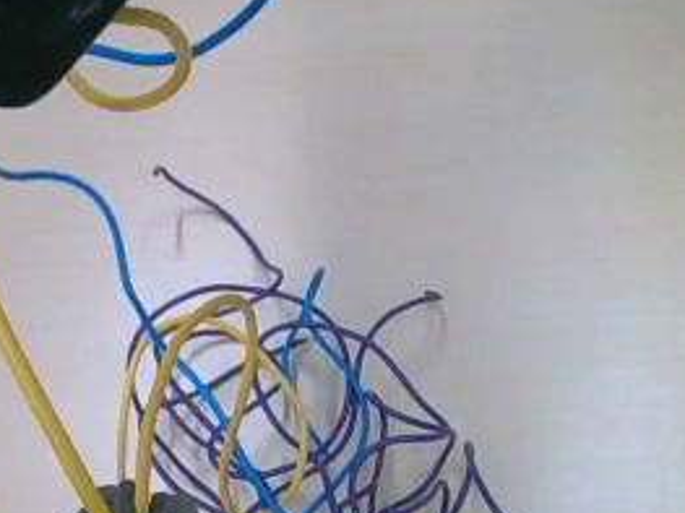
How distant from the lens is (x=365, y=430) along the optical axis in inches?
11.90

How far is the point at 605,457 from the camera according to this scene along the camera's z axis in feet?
0.981

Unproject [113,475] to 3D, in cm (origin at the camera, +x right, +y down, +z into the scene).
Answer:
(-6.8, 6.5, 29.5)

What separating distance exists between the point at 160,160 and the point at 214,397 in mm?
92

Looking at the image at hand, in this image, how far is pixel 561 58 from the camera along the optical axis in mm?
372

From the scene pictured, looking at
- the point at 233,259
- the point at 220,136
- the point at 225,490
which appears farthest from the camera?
the point at 220,136

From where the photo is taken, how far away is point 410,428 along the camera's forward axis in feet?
0.994

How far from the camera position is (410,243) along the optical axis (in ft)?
1.100

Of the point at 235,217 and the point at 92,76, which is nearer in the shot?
the point at 235,217

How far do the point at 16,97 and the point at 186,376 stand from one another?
221 millimetres

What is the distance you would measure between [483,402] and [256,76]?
14.3cm

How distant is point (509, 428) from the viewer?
0.303 meters

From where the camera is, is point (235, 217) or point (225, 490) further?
point (235, 217)

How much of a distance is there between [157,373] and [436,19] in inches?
6.69

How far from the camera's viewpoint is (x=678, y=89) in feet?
1.196

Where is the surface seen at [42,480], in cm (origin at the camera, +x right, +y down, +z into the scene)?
(-9.0, 6.7, 29.3)

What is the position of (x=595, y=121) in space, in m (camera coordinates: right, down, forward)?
(0.081, -0.043, 0.359)

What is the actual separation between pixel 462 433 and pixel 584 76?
0.136 meters

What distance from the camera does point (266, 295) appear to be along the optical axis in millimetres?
326

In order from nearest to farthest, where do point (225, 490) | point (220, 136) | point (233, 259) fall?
point (225, 490), point (233, 259), point (220, 136)

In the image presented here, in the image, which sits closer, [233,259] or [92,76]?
[233,259]

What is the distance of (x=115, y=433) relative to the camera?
301 millimetres
